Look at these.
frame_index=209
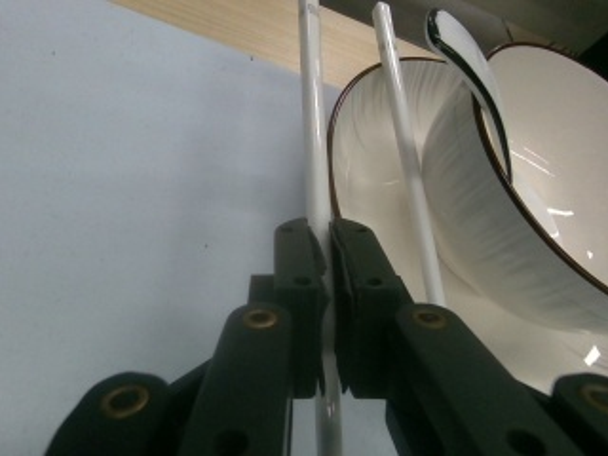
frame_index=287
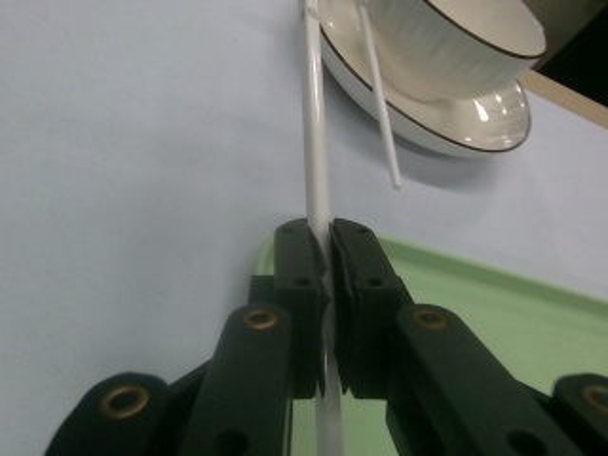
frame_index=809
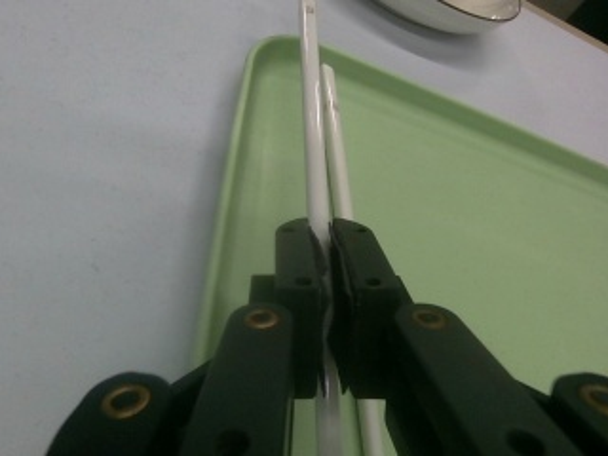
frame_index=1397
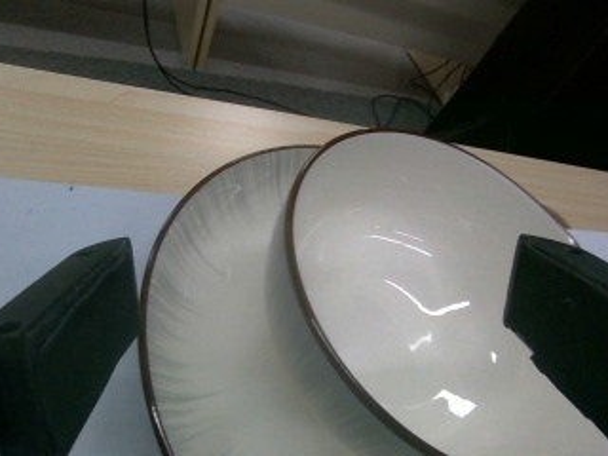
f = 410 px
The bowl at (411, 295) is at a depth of 18.7 centimeters.
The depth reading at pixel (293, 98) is 148.6 centimeters.
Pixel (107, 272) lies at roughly 7.5 centimeters from the camera.
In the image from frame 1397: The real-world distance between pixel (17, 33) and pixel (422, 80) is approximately 162.5 centimeters.
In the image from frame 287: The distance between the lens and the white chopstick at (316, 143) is 11.5 centimeters.
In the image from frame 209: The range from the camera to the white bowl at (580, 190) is 19.2 centimeters.
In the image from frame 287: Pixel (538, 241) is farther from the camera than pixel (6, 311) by 15.8 centimeters.
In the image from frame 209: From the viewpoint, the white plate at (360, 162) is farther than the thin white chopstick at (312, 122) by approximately 6.7 centimeters.
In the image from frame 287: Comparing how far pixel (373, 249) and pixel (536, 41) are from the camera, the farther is pixel (536, 41).
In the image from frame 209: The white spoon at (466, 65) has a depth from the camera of 12.1 centimeters.
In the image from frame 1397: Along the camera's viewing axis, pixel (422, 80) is 197.9 centimeters out.
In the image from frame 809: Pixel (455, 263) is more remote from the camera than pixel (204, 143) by 2.8 centimeters.
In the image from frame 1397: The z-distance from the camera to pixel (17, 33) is 113.1 centimeters.
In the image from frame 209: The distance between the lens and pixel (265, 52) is 24.6 centimeters.
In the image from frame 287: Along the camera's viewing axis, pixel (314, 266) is 8.4 centimeters out.
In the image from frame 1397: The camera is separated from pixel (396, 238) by 17.2 centimeters.
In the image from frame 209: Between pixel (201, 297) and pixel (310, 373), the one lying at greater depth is pixel (201, 297).
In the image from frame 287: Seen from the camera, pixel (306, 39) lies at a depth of 15.3 centimeters.
